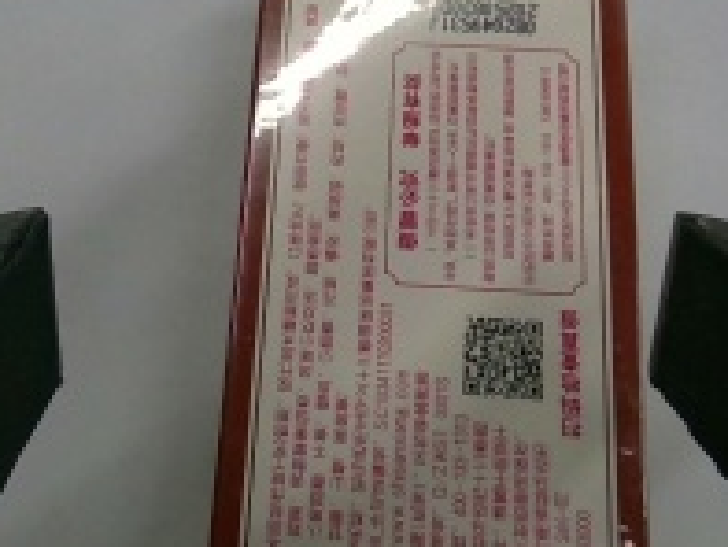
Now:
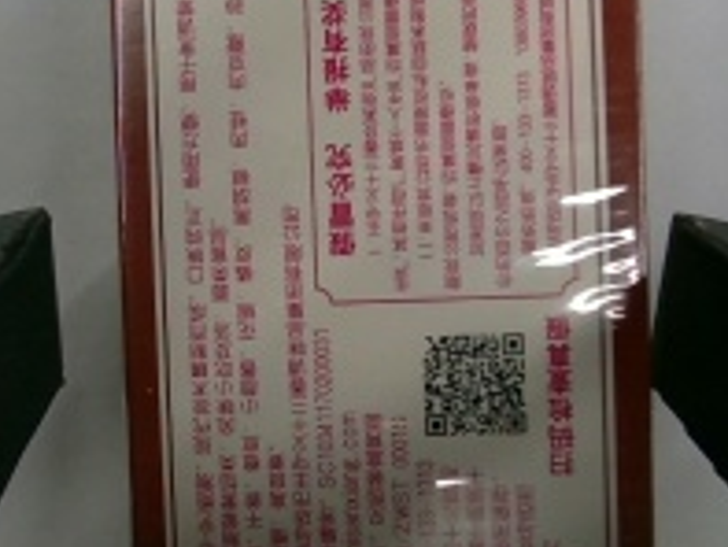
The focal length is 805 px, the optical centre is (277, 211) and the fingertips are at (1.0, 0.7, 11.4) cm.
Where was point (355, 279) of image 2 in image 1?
[415, 267]
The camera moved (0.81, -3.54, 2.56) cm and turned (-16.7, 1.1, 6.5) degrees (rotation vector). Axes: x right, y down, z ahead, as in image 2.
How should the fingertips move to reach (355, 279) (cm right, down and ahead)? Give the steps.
Same point in image 1: (415, 267)
Lens distortion: small
Corrected for the turn = (415, 267) rotated by (16.7, -1.1, -6.5) degrees = (394, 14)
Parallax in y = 14 - 279 = -265 px
Pixels from centre = 14 - 211 = -197 px
Depth = (focal length × move down - pixels from centre × move ahead) / parallax = (805 × (-3.54) - (-197) × 2.56) / (-265) = (-2849.7 - (-504.32)) / (-265) = -2345.38 / (-265) = 8.9 cm
Right of the camera = (x - centre x) × depth / focal length = (355 - 277) × 8.9 / 805 = 0.9 cm
Down from the camera = (y - centre y) × depth / focal length = (279 - 211) × 8.9 / 805 = 0.8 cm
From the fingertips = (right, down, depth) - fingertips = (0.9, 0.8, 8.9) - (1.0, 0.7, 11.4) = (-0.1, 0.1, -2.5) cm
Between the fingers? yes
